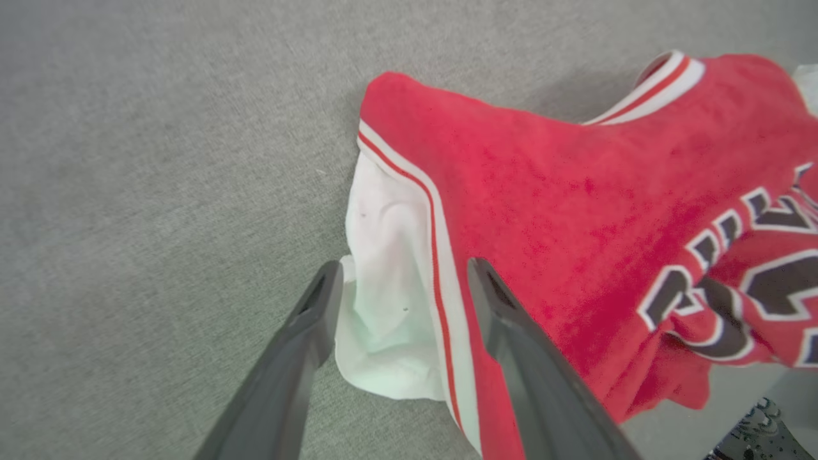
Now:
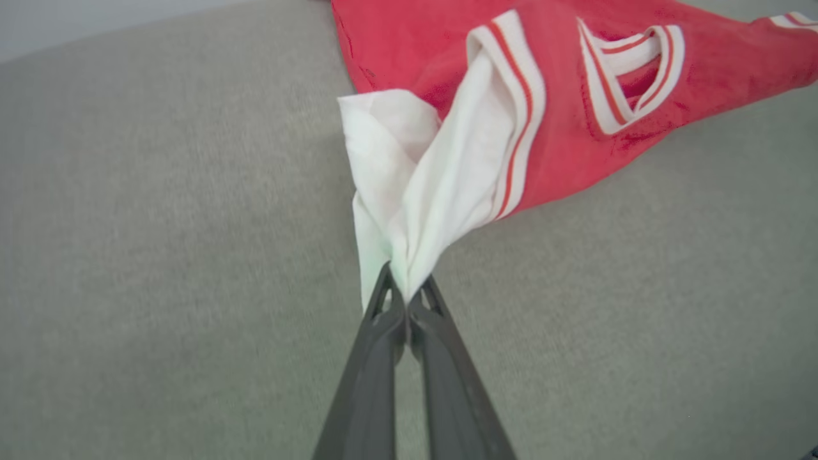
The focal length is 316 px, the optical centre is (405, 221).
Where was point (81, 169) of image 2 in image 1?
out of view
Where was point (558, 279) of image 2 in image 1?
[414, 411]
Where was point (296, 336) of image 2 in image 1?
out of view
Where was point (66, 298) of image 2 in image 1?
out of view
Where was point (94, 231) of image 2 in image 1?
out of view
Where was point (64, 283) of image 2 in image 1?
out of view
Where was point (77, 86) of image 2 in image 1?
out of view
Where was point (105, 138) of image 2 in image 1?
out of view
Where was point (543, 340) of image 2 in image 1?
out of view
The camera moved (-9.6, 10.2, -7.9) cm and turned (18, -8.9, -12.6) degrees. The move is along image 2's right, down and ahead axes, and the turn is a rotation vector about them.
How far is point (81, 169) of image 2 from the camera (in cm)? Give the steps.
In image 1: out of view, so can't triangulate
Depth ~ 21.1 cm
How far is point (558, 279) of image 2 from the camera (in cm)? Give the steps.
In image 1: (414, 411)
Lens distortion: small
With the camera's turn undone = (414, 411) rotated by (-18, 8.9, 12.6) degrees = (406, 589)
Parallax in y = 589 - 279 = 310 px
Pixels from centre = 589 - 221 = 368 px
Depth = (focal length * move down - pixels from centre * move ahead) / parallax = (316 * 10.2 - 368 * (-7.9)) / 310 = (3223.2 - (-2907.2)) / 310 = 6130.4 / 310 = 19.8 cm
